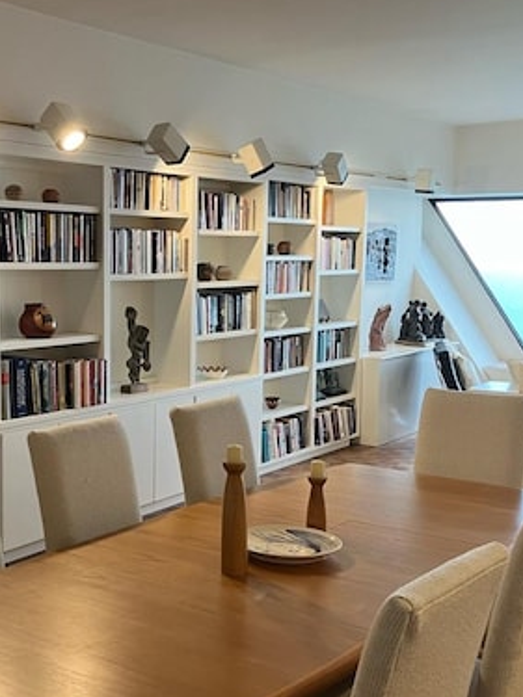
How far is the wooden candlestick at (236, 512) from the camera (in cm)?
244.7
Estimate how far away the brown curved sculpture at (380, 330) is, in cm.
776.8
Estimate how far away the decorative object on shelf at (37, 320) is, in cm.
483.2
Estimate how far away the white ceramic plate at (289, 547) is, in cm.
265.4
